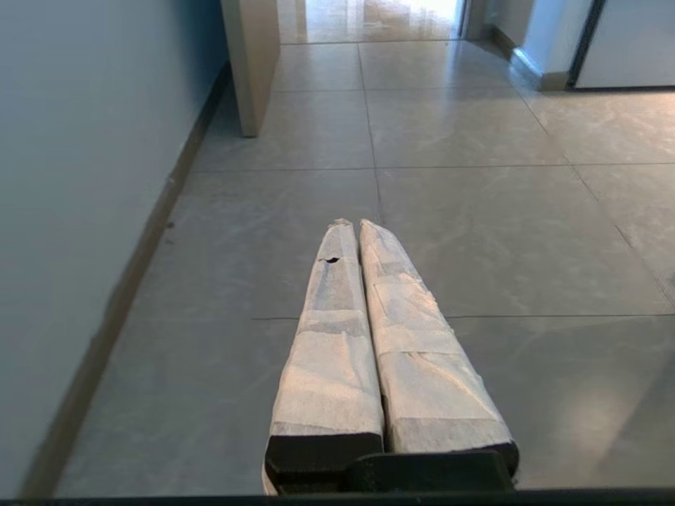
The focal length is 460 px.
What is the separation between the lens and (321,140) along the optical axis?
1586 millimetres

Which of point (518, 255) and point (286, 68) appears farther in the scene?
point (286, 68)

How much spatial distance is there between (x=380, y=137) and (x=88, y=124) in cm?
98.8

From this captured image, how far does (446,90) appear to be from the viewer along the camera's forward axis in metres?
1.904

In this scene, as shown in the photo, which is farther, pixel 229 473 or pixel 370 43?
pixel 370 43

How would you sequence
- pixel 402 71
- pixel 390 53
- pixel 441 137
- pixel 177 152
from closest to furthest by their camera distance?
pixel 177 152 → pixel 441 137 → pixel 402 71 → pixel 390 53

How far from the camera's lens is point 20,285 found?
65.5 cm

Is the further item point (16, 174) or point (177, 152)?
point (177, 152)

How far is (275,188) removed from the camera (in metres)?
1.361

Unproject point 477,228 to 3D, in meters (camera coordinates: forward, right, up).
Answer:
(1.223, 0.363, 0.065)

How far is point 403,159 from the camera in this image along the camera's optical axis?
1485 millimetres

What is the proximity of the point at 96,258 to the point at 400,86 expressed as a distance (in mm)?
1469

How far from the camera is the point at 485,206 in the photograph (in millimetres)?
1299

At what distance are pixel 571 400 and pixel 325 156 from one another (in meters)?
0.995

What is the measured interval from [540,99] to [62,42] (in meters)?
1.658

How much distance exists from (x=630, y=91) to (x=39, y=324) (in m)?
2.145

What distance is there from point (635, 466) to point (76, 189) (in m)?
1.066

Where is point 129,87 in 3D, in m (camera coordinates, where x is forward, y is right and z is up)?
(1.026, -0.480, 0.379)

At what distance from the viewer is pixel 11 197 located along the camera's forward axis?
0.636 metres

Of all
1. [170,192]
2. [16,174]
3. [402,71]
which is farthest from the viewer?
[402,71]

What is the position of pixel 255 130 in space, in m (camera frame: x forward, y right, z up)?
(1.584, -0.290, 0.425)

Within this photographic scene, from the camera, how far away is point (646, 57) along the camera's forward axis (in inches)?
70.19

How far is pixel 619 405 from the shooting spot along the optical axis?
841 mm
